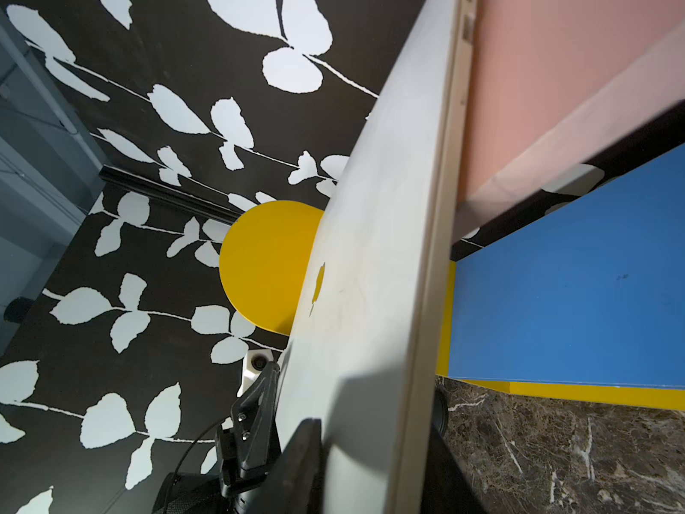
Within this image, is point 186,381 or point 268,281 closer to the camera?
point 268,281

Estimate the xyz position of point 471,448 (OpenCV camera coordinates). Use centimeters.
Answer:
(25.8, 35.5, 54.7)

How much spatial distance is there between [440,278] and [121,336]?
2.744 ft

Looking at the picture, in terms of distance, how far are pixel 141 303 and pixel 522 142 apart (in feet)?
2.807

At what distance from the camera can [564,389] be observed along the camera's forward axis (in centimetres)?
40.3

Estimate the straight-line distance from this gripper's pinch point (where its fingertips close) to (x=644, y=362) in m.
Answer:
0.286

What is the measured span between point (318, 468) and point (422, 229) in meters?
0.076

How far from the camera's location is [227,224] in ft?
2.760

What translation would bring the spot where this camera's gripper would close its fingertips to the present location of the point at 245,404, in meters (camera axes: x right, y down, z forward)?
(-0.102, 0.083, 0.195)

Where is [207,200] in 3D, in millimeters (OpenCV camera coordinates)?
(-367, -144, 822)

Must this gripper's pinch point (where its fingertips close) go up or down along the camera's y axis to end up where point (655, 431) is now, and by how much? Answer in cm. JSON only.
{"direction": "down", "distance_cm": 13.5}

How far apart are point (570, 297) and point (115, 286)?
898 mm

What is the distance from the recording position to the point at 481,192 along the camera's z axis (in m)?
0.073

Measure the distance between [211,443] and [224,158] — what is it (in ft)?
1.961

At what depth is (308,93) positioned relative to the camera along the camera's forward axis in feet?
1.411

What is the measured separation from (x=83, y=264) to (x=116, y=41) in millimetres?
497

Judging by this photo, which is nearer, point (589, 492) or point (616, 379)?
point (616, 379)

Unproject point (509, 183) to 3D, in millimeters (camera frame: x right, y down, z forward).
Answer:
(41, -17, 68)

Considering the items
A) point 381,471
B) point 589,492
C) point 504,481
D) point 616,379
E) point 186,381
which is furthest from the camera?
point 186,381

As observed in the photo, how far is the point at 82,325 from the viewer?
684 mm

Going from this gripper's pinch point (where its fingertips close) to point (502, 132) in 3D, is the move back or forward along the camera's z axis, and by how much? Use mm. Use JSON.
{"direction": "back", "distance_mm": 24}

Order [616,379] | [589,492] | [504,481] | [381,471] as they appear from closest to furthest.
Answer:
[381,471], [616,379], [589,492], [504,481]

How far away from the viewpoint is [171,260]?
0.774 m

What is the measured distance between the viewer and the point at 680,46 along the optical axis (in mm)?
39

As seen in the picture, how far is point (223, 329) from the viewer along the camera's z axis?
758 millimetres

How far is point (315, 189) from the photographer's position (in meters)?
0.640
